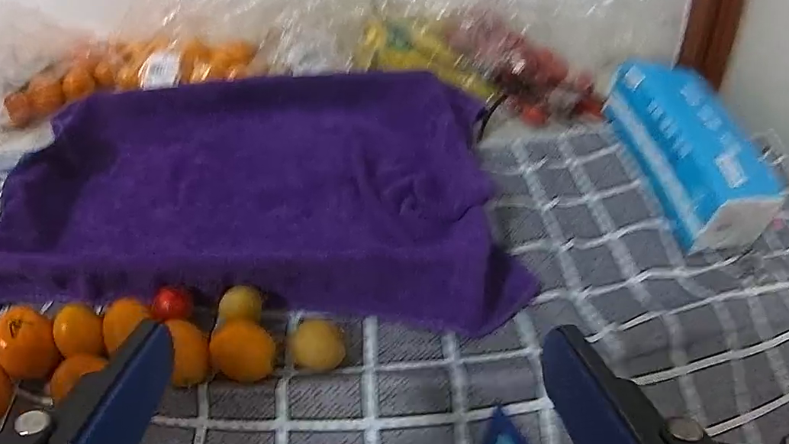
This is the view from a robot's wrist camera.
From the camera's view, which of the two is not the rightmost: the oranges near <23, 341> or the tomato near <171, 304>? the oranges
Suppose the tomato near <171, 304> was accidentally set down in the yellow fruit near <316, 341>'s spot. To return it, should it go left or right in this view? left
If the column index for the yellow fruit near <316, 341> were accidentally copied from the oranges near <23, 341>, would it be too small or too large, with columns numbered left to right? too small
